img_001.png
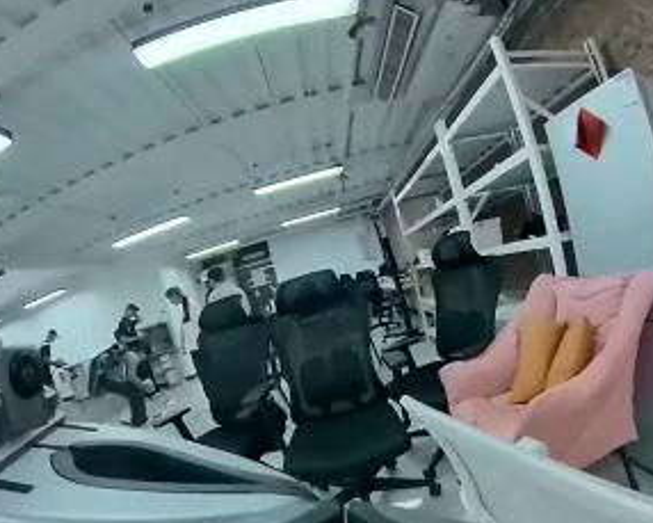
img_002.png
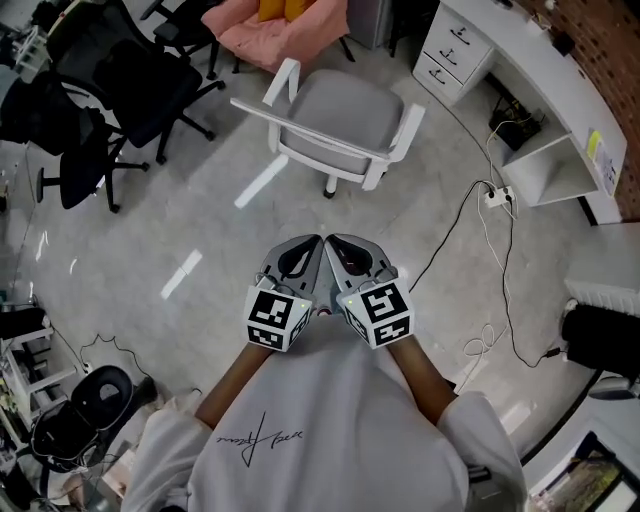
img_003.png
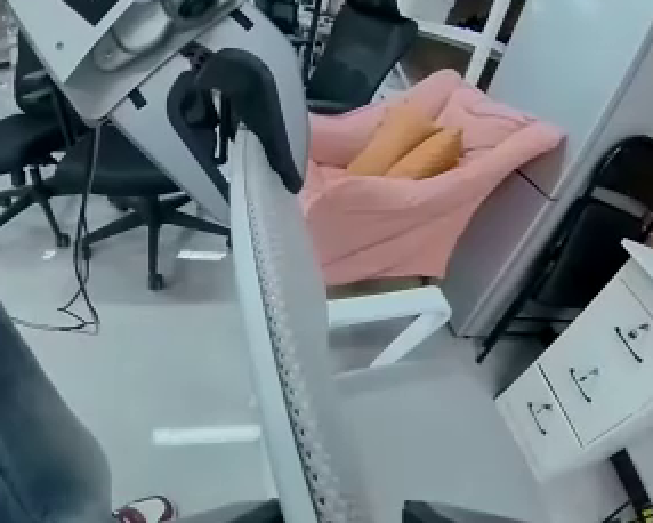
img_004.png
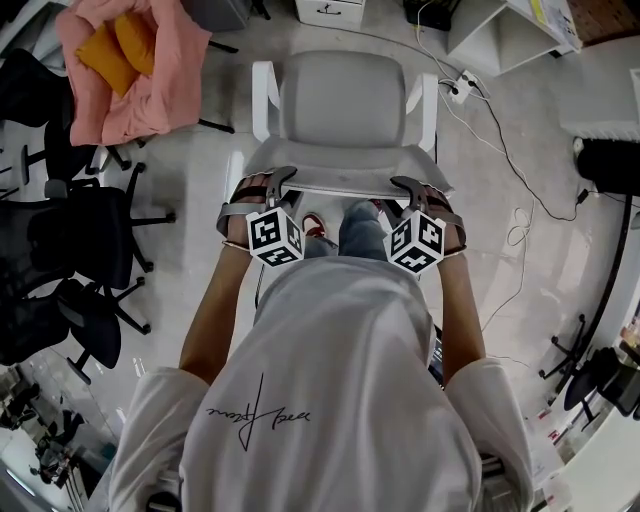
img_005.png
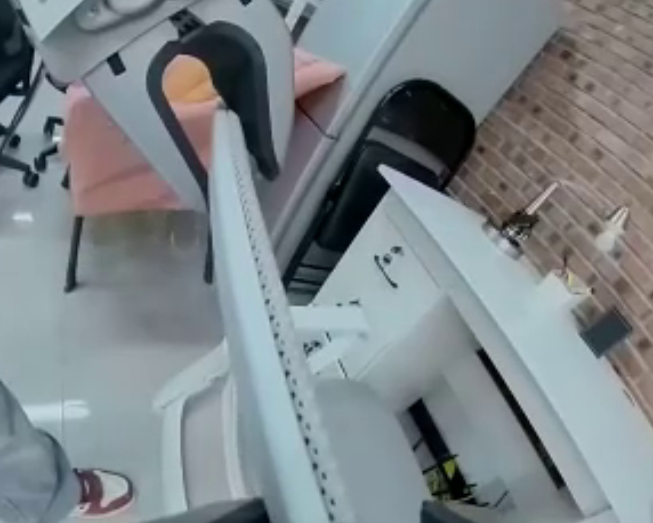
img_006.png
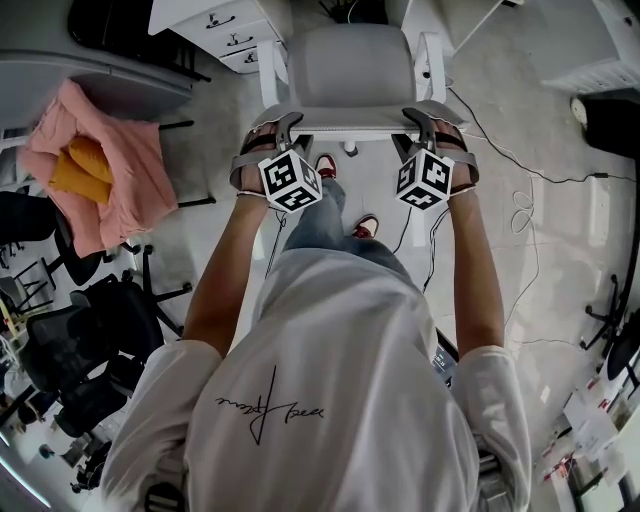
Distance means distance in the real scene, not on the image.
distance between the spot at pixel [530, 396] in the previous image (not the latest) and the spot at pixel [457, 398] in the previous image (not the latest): 0.63 m
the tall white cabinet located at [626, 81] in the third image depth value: 0.69 m
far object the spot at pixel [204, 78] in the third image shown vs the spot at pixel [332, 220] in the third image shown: The spot at pixel [332, 220] in the third image shown
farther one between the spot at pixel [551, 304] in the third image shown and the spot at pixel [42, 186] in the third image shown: The spot at pixel [42, 186] in the third image shown
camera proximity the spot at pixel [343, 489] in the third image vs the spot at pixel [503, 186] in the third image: The spot at pixel [343, 489] in the third image
